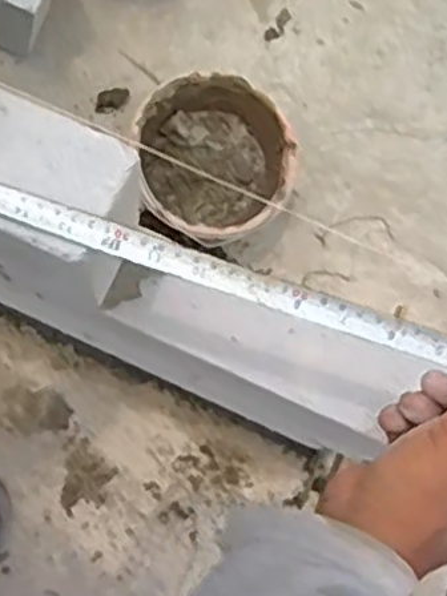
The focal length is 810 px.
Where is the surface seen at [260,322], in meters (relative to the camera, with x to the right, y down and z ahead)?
(0.028, 0.016, 0.656)

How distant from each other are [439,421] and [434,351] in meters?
0.047

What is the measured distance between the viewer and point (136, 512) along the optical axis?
125.2cm

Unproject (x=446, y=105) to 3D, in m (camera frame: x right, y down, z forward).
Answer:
(0.382, -0.332, 1.395)

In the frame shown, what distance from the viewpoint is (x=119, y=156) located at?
0.445m

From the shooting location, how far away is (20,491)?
1249mm

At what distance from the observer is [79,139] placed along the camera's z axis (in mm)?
447

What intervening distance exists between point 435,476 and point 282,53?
109.9 cm

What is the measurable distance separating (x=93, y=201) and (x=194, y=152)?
0.858m

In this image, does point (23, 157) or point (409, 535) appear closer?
point (409, 535)

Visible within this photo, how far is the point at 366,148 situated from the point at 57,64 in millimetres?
557

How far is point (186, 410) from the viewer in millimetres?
1285

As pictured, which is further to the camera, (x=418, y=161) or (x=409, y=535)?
(x=418, y=161)

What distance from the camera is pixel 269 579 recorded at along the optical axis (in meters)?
0.394

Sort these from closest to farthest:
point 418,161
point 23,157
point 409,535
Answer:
point 409,535 → point 23,157 → point 418,161

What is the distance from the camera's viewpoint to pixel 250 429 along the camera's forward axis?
126.7 cm

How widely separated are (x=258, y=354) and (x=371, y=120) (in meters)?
0.840

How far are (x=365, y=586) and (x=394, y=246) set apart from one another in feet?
3.263

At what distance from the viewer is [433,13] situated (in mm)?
1428

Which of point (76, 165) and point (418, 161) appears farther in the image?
point (418, 161)

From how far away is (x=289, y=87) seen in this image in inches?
53.82

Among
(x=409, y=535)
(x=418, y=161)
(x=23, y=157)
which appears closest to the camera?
(x=409, y=535)

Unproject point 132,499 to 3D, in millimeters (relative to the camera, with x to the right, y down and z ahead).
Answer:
(-137, 288, 1259)
